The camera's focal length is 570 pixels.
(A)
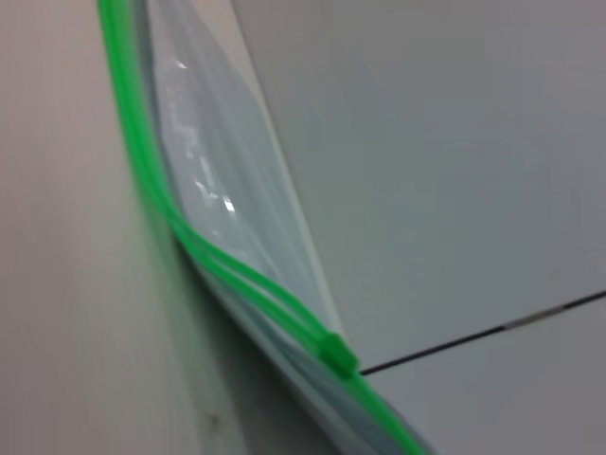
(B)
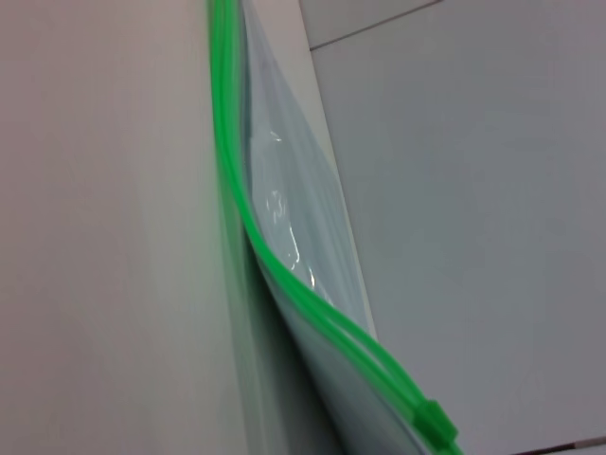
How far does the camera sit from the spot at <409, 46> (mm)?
495 mm

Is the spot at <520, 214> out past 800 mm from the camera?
no

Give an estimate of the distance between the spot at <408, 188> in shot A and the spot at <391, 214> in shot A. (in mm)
24 mm

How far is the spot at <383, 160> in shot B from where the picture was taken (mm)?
473 mm

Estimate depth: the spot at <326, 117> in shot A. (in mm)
470 mm

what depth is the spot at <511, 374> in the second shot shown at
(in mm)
431 mm

